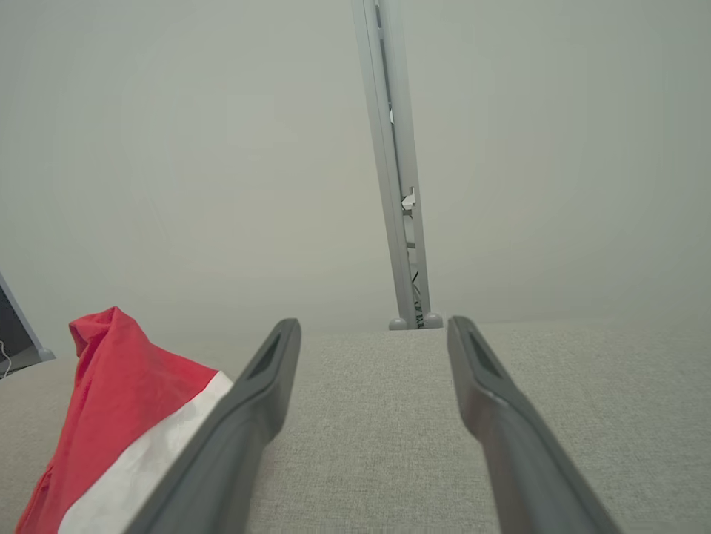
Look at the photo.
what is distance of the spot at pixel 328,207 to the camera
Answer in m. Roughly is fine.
0.70 m
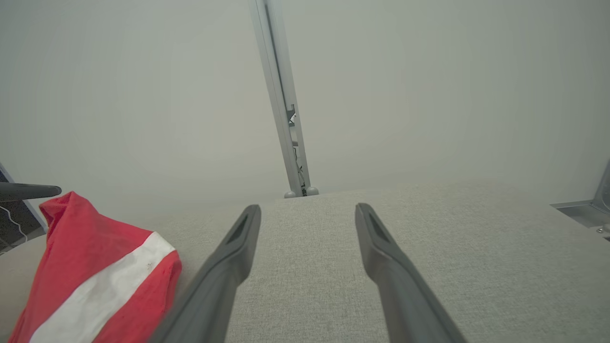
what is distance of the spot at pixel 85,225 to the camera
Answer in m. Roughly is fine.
0.22 m
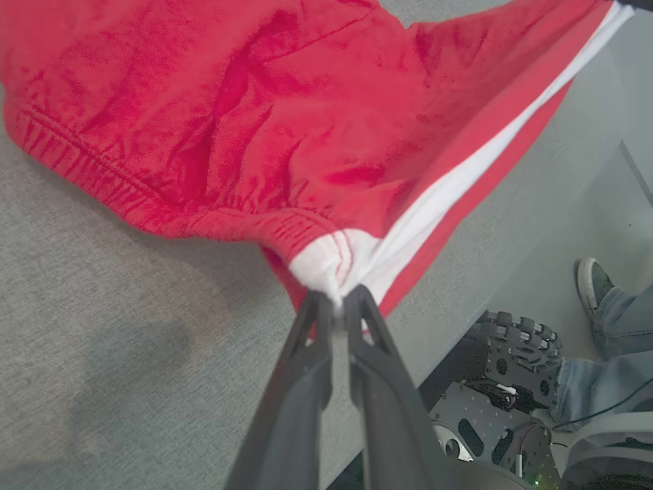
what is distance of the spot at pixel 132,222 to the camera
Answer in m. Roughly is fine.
0.17 m
